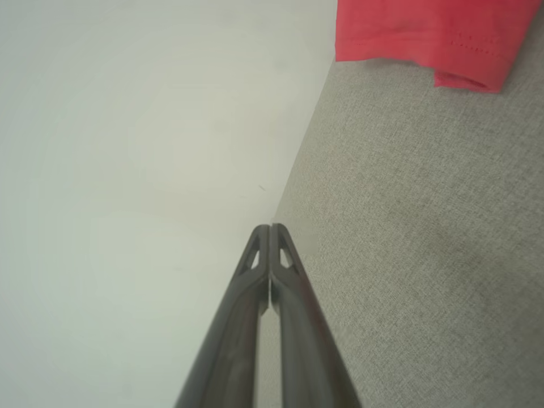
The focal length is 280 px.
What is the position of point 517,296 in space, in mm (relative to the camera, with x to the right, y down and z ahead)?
(116, 43, 121)

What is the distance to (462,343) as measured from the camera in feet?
0.453

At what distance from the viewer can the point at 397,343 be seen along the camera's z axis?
174 millimetres

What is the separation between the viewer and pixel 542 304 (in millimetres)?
111

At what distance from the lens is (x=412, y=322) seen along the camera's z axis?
0.168 metres

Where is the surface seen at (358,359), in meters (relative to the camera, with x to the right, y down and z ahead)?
(0.066, 0.119, 0.200)

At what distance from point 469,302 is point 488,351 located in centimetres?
2.5

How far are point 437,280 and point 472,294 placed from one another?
2.1cm

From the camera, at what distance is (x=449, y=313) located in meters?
0.149

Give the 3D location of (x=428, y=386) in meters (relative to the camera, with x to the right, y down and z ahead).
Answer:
(0.091, 0.106, 0.149)

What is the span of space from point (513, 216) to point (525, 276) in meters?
0.030

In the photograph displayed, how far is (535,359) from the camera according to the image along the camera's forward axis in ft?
0.354

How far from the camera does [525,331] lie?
0.376 ft

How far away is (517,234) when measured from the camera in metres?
0.128

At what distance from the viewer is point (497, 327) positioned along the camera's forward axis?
0.411ft
